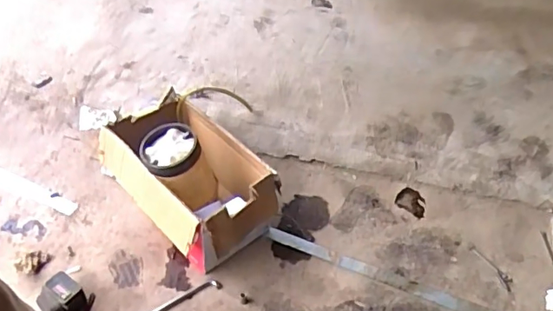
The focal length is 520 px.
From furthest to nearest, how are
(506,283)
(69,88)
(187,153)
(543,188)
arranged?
(69,88) → (543,188) → (506,283) → (187,153)

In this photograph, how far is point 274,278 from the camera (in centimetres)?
159.7

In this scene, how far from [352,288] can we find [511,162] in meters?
0.739

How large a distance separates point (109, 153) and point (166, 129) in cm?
21.4

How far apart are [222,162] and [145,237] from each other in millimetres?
337

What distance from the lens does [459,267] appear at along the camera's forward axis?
1672mm

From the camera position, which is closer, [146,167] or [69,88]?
[146,167]

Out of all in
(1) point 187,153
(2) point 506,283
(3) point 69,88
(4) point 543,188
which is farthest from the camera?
(3) point 69,88

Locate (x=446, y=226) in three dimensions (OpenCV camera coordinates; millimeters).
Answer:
(568, 236, 1750)

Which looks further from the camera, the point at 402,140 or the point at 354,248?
the point at 402,140

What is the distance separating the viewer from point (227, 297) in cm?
154.9

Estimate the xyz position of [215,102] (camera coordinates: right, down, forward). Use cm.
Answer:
(-22.1, -19.4, 190.9)

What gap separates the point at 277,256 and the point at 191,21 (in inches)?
40.80

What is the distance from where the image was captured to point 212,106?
1925 mm

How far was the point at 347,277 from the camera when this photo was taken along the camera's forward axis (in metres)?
1.616

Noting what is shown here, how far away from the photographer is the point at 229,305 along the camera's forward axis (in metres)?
1.535

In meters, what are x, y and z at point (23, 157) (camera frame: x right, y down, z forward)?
(-0.838, 0.007, 1.733)

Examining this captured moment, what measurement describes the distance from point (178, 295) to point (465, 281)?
0.886 m

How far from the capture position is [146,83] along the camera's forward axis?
2.070 meters

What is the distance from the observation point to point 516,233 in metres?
1.749

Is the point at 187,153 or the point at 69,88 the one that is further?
the point at 69,88

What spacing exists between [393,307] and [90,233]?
3.157ft

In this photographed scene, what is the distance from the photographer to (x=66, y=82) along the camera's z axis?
201.6 cm
